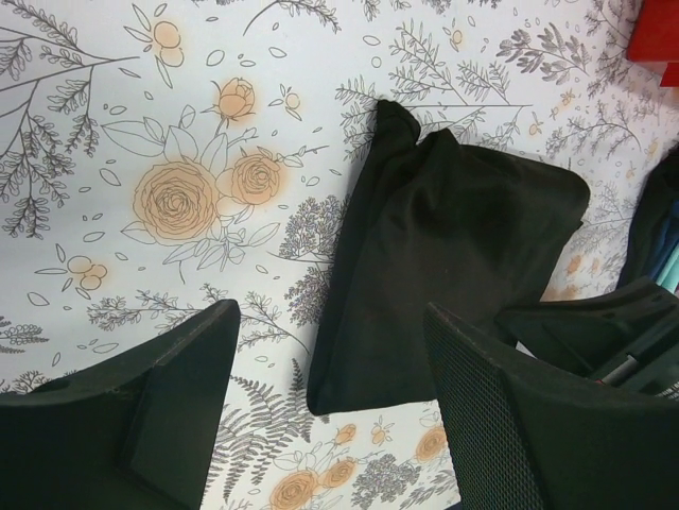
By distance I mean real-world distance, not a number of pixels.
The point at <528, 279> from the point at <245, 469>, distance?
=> Roughly 274 mm
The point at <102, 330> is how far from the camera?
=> Roughly 201 mm
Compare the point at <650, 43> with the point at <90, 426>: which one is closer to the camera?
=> The point at <90, 426>
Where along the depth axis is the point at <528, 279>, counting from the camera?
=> Roughly 362 mm
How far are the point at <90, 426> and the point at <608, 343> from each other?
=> Roughly 354 mm
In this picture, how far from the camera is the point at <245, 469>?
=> Roughly 280 mm
